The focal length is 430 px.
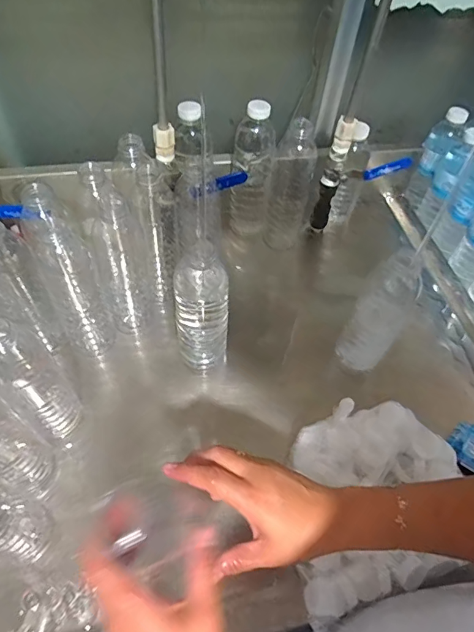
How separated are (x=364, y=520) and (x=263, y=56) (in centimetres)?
82.0

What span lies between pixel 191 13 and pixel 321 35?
0.272 m

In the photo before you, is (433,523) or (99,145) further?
(99,145)

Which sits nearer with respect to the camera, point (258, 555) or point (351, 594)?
point (258, 555)

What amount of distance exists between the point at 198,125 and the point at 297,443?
17.08 inches

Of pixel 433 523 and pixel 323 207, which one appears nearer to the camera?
pixel 433 523

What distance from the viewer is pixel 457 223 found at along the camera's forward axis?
2.266 ft

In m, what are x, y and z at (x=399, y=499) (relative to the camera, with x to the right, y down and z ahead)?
(0.136, 0.154, 0.364)

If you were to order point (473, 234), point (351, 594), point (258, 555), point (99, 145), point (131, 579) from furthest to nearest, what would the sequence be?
point (99, 145) → point (473, 234) → point (351, 594) → point (258, 555) → point (131, 579)

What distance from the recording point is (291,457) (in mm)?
495

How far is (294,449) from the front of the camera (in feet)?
1.617

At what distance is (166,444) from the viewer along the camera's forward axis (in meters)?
0.509

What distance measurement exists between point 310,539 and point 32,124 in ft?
2.310

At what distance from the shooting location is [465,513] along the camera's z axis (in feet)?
1.154

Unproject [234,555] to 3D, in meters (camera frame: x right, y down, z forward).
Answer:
(-0.002, 0.192, 0.348)

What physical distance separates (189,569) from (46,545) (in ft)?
0.744

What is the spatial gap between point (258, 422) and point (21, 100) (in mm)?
609

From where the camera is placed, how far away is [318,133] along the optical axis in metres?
0.720

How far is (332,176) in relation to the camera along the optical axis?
644 mm

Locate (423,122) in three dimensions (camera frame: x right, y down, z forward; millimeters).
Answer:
(351, -365, 818)

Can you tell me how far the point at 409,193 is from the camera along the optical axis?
78.5cm

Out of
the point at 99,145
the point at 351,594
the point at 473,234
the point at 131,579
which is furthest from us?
the point at 99,145

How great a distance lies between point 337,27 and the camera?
60.6 cm
